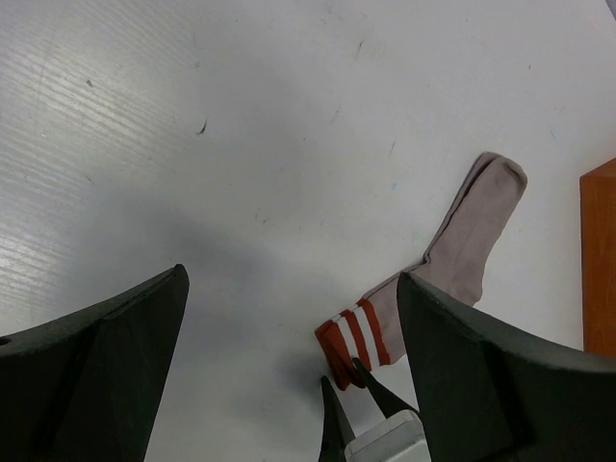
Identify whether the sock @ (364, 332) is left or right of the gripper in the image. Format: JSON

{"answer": "right"}

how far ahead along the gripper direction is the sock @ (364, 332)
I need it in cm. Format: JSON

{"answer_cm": 6.9}

